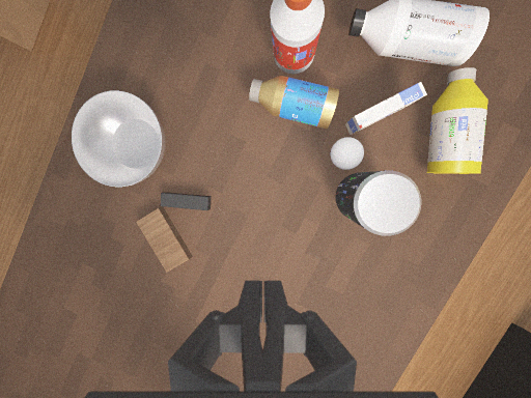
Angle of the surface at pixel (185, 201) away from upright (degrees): 90
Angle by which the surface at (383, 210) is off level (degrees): 0
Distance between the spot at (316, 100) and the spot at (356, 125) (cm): 6.4
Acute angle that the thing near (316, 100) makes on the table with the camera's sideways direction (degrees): 15
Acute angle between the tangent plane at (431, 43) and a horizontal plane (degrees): 48
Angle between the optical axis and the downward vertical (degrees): 6
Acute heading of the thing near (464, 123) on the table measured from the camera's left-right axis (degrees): 88
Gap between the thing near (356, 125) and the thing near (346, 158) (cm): 0.8
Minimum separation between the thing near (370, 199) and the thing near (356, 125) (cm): 5.8
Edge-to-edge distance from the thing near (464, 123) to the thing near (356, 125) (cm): 2.4
